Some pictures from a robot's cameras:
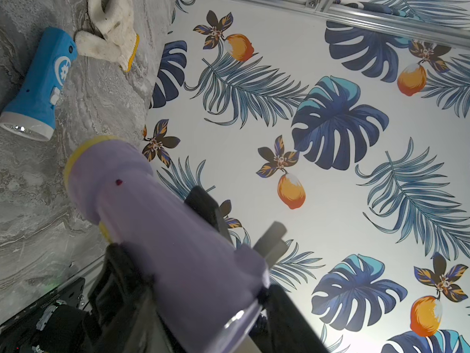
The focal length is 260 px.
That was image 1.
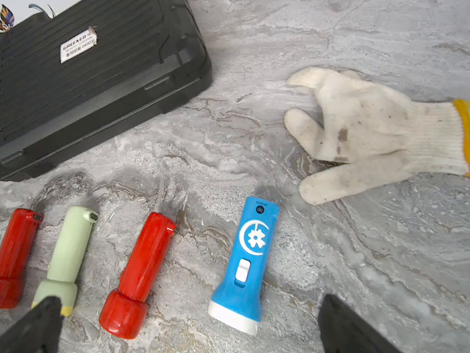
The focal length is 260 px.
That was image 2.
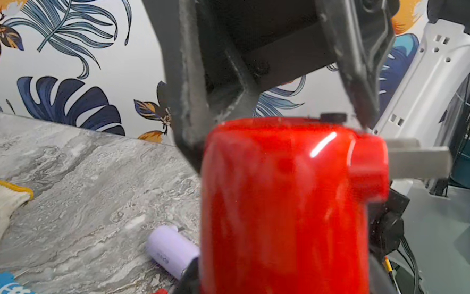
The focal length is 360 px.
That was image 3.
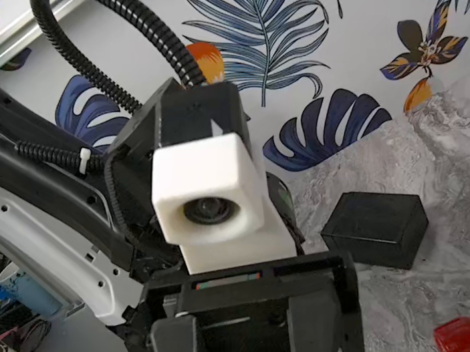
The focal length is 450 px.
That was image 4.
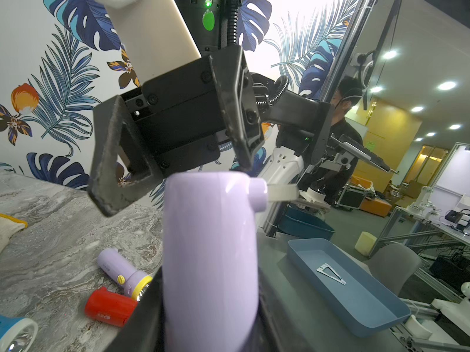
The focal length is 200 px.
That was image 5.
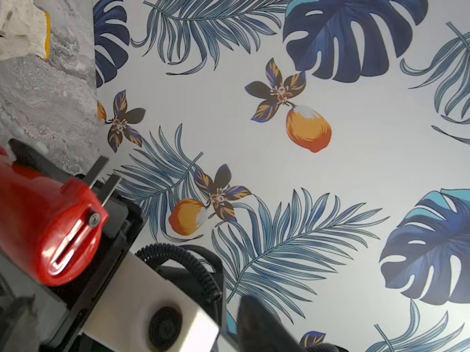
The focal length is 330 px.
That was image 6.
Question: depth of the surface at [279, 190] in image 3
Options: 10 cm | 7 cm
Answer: 7 cm

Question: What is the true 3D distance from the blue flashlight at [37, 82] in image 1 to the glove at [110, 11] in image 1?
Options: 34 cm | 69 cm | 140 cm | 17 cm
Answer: 17 cm

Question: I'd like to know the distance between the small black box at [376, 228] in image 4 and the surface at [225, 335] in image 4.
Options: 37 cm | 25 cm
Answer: 37 cm

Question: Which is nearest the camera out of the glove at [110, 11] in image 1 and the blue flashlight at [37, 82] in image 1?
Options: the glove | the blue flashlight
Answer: the blue flashlight

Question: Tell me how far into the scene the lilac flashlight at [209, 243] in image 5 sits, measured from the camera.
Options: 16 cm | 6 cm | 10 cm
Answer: 6 cm

